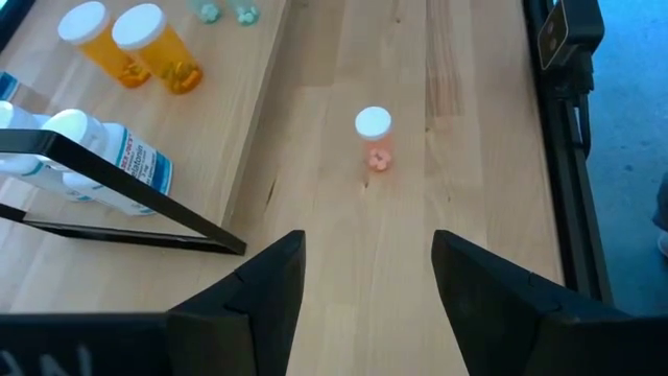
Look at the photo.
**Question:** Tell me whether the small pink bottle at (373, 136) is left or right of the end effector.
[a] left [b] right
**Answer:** b

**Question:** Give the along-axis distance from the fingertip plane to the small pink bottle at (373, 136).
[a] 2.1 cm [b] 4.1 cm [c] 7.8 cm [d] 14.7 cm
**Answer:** d

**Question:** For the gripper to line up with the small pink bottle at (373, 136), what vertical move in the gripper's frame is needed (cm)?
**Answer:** up 0.9 cm

